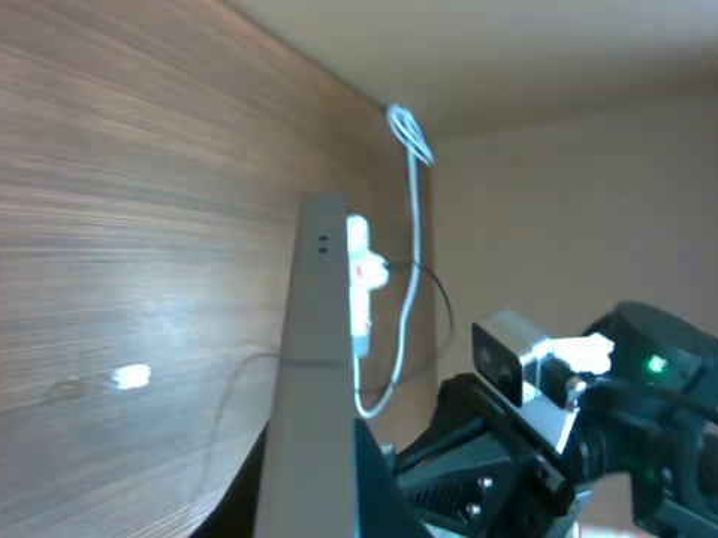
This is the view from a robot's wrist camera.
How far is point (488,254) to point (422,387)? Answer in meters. ~0.305 meters.
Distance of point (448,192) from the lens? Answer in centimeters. ~106.5 centimeters.
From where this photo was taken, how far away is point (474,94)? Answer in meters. ~0.838 meters.
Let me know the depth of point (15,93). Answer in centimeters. ~31.7 centimeters.
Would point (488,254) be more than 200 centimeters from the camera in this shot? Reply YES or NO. NO.
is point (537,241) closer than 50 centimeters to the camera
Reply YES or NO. NO.
